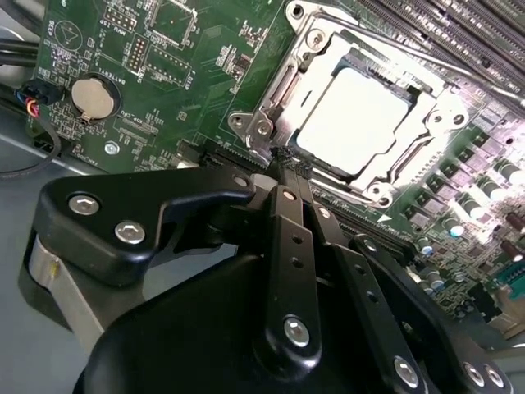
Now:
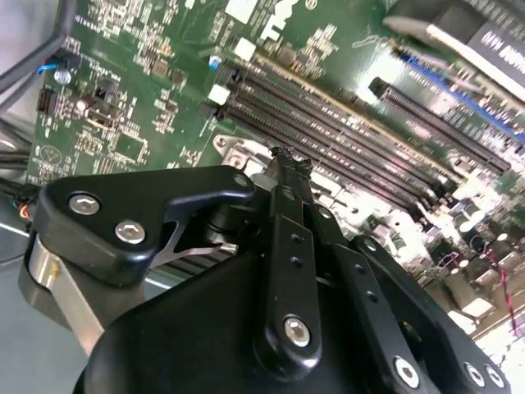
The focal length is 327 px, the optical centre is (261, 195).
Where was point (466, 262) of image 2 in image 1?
out of view
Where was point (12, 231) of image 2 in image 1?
[14, 145]
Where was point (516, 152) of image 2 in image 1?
out of view
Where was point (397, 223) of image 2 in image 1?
[508, 141]
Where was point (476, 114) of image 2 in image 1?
out of view
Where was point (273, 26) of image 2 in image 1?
out of view
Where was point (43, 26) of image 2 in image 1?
out of view
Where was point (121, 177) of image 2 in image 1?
on the gripper
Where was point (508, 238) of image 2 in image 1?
out of view
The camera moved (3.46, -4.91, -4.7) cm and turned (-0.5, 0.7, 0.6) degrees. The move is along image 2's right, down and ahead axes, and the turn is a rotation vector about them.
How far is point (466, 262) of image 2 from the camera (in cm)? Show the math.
Same point in image 1: out of view, so can't triangulate
Estimated depth ~ 21.4 cm
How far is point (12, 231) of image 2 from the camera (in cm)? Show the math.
Same point in image 1: (14, 145)
Lens distortion: small
Without the rotation = (14, 145) rotated by (0.5, -0.7, -0.6) degrees = (7, 144)
Disparity in y = 144 - 231 = -87 px
Pixels from centre = 144 - 195 = -51 px
Depth = (focal length * move down - pixels from centre * move ahead) / disparity = (327 * (-4.91) - (-51) * (-4.7)) / (-87) = (-1605.57 - 239.7) / (-87) = -1845.27 / (-87) = 21.2 cm
